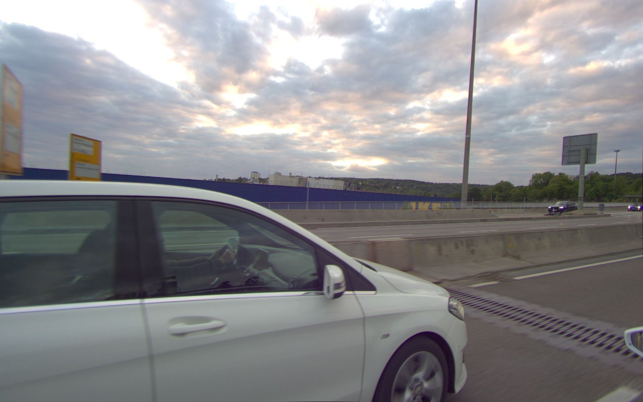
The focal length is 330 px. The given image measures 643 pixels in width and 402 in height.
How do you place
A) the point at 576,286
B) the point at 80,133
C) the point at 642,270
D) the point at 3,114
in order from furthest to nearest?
the point at 80,133 > the point at 3,114 > the point at 642,270 > the point at 576,286

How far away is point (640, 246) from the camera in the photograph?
1205 cm

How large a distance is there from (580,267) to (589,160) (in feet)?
112

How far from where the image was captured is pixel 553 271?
762 cm

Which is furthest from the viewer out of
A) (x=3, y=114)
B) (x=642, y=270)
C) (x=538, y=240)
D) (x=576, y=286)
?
(x=3, y=114)

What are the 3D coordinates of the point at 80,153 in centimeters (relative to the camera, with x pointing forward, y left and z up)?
(2263, 1672, 330)

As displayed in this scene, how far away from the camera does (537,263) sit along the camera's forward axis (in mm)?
8334

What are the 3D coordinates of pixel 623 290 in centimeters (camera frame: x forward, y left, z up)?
(591, -538, -151)

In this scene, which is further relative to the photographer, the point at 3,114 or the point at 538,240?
the point at 3,114

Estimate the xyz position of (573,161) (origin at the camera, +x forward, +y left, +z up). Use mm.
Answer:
(35335, -26729, 4350)

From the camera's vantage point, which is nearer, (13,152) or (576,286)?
(576,286)

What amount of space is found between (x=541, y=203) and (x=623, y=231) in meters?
48.5

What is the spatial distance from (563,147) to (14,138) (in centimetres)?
4487

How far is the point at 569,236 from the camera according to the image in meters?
10.8

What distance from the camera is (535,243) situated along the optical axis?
971cm

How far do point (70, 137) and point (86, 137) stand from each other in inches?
54.6

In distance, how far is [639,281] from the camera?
6.80 meters

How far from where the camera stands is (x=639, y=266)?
854cm

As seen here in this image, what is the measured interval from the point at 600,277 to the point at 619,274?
0.83m

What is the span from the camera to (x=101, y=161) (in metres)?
24.7

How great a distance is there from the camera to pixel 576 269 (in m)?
7.85

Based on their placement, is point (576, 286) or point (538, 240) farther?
point (538, 240)

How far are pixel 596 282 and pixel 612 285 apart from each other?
312mm
